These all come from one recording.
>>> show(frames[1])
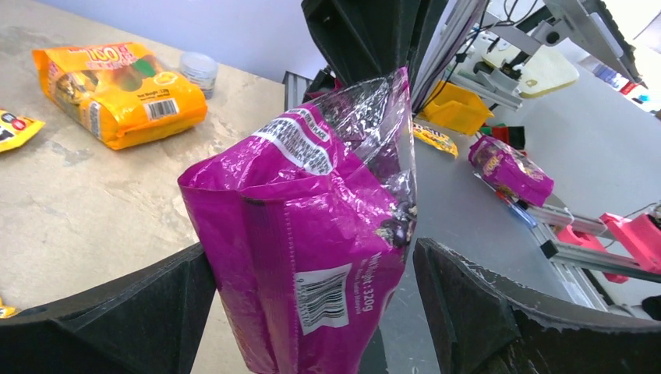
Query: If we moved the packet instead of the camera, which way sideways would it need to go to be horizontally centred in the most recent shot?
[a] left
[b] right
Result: [b] right
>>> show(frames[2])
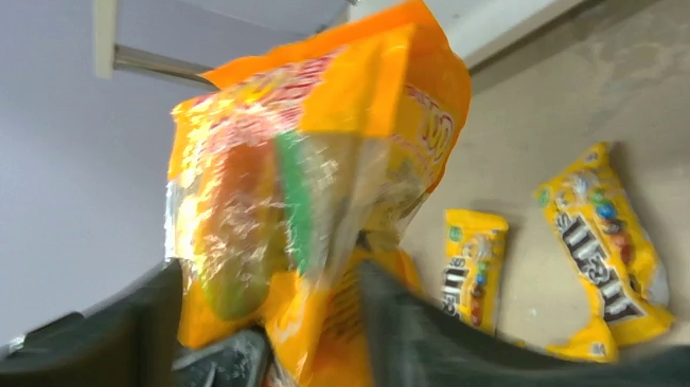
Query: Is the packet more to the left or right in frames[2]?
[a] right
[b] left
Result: [a] right
